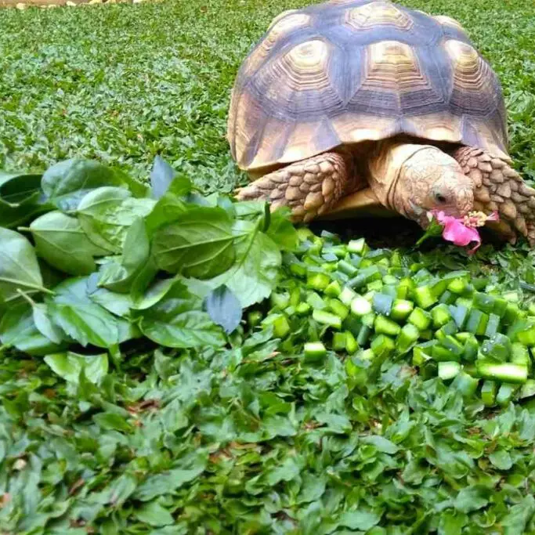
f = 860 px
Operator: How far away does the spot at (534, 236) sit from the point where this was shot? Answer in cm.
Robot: 110.8
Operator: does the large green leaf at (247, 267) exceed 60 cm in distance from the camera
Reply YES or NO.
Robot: YES.
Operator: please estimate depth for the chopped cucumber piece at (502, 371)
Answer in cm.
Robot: 81.7
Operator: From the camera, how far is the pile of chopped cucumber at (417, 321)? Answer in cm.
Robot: 87.7
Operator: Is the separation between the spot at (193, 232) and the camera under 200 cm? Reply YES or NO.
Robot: YES.
